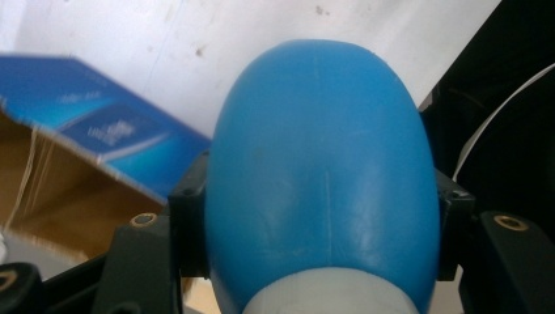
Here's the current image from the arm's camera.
### How far away from the viewer does the carton at x=98, y=131 sit?
23.7 cm.

### Which is the far one, pixel x=250, y=73 or pixel x=337, y=242?
Pixel x=250, y=73.

### closer one? pixel x=60, y=41 / pixel x=279, y=111
Pixel x=279, y=111.

### Is it pixel x=81, y=212 or pixel x=334, y=34 that's farther from the camera?
Pixel x=334, y=34.

### I'm checking: pixel x=88, y=162 further than 38 cm from the camera?
Nope.

### Let me check the distance from pixel x=88, y=162 to the carton at x=98, y=131.
8.0 cm.

### Estimate how far pixel x=279, y=111 lies from pixel x=250, y=73 in the physical scene.
1.9 cm.

